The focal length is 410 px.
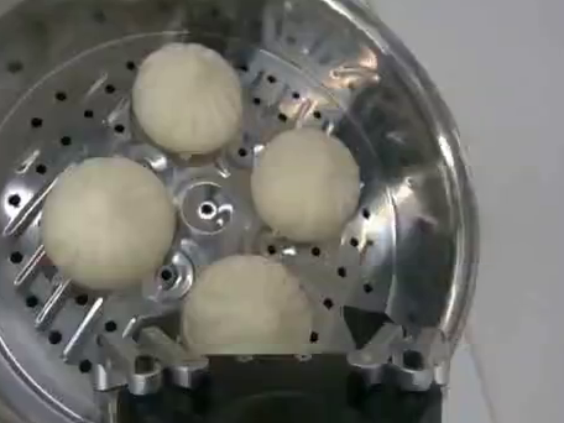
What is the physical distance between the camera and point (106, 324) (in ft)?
0.732

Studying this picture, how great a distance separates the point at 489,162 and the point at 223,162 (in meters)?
0.380

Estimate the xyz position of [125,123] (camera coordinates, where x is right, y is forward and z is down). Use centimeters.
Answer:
(-10.7, 26.7, -6.0)

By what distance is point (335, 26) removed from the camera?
0.885ft

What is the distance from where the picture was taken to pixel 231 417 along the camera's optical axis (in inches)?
4.20

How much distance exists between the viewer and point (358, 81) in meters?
0.284

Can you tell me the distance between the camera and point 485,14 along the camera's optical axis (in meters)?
0.602

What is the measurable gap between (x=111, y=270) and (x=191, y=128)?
3.88 inches

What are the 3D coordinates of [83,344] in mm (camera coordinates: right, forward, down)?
(-111, 214, 74)

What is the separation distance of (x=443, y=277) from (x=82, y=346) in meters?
0.205

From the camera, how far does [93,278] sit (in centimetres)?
20.1

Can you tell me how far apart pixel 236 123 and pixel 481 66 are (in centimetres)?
44.2

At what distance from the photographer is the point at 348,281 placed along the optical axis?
279 mm

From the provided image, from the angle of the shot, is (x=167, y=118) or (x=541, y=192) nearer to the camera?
(x=167, y=118)

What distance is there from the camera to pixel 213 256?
255 millimetres

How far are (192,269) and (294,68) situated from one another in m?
0.173

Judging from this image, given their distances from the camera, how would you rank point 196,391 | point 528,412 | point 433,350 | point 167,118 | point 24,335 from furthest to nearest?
point 528,412 → point 167,118 → point 24,335 → point 433,350 → point 196,391

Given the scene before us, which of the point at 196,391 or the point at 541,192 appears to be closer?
the point at 196,391

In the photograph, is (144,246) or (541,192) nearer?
(144,246)

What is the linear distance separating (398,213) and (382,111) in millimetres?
69

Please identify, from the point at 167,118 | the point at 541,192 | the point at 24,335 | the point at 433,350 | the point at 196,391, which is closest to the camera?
the point at 196,391

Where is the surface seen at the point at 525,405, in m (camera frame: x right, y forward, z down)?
(0.245, 0.423, 0.196)

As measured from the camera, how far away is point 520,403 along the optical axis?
42.3 centimetres
